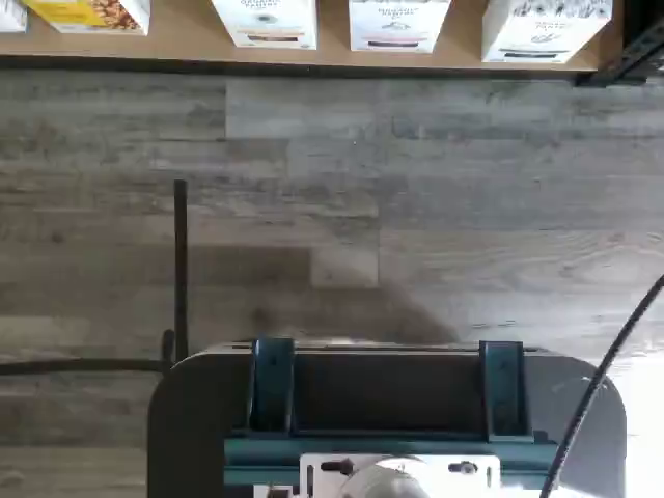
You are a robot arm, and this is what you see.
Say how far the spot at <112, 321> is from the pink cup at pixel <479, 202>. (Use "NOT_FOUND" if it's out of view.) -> NOT_FOUND
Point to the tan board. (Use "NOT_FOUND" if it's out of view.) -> <187, 39>
